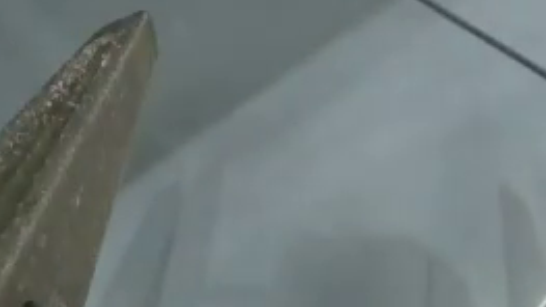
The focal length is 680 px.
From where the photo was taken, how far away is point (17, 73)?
0.251 m

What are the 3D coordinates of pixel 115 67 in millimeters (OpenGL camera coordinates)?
(-24, 14, -110)

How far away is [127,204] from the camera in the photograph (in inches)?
8.20

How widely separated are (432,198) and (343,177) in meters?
0.027

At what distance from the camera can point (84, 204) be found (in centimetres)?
9.9

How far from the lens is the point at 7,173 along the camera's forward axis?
0.092 metres

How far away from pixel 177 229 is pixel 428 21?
0.112 meters

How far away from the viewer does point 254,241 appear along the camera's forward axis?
7.70 inches

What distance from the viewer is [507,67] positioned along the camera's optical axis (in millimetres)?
220

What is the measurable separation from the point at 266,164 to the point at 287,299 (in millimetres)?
42

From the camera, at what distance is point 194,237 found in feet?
0.653

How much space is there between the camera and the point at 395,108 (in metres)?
0.214

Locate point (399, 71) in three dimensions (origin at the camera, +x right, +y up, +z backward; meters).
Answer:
(0.042, 0.027, -0.223)

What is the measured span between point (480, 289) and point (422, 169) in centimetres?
4.0

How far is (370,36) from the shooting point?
234 mm

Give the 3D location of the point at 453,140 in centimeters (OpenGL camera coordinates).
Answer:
(5.6, 0.4, -20.5)

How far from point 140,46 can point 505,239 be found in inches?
4.57

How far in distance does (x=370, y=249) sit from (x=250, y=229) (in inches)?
1.36
